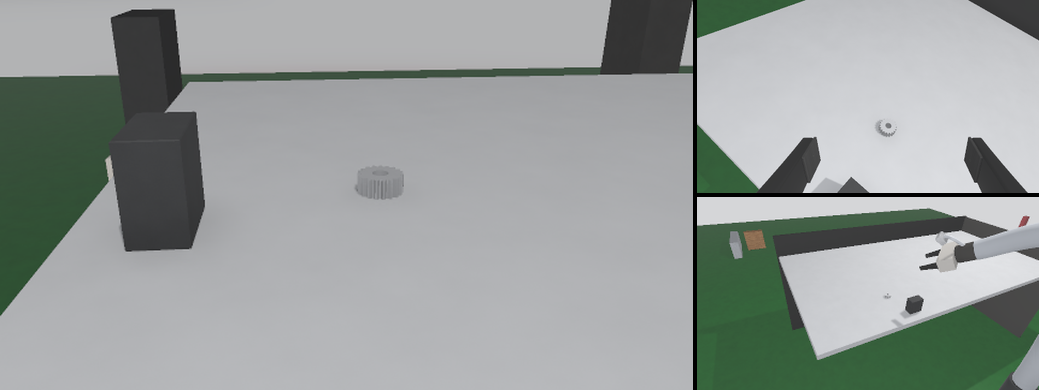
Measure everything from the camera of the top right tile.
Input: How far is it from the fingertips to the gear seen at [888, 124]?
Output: 12.2 inches
